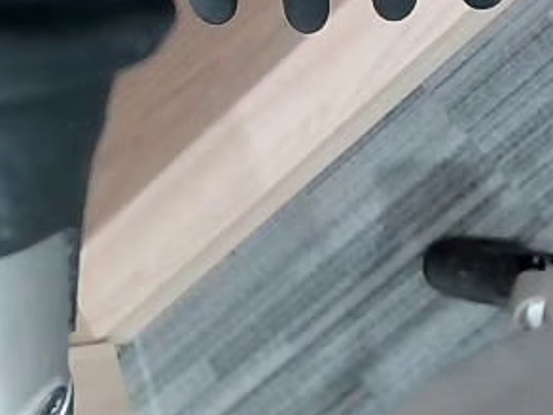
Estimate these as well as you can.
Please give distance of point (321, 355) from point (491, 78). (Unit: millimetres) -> approximately 347 mm
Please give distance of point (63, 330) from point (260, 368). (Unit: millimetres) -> approximately 630 mm
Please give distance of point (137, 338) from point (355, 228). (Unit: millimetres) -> approximately 302 mm
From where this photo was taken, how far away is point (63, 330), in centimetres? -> approximately 8.3 cm
